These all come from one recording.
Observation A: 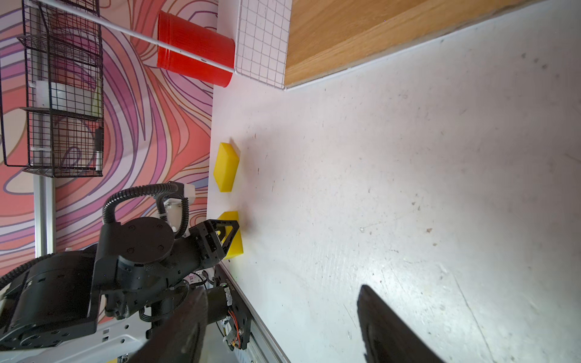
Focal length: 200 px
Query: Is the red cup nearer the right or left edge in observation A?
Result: left
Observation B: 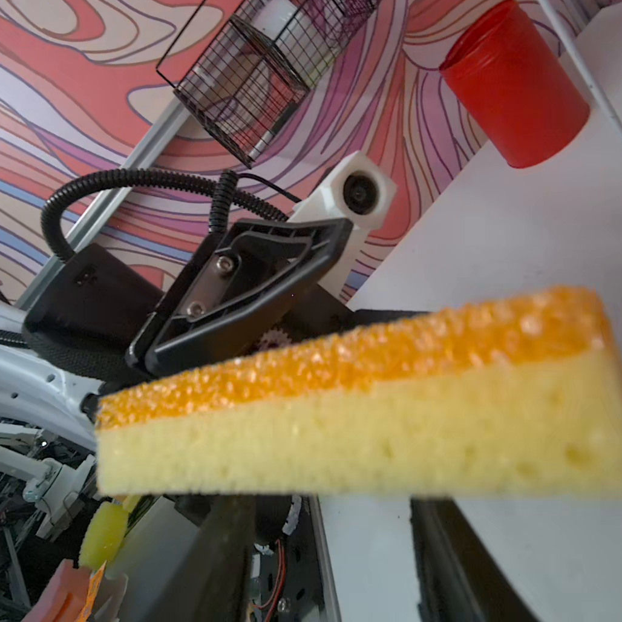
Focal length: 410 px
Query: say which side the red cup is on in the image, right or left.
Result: right
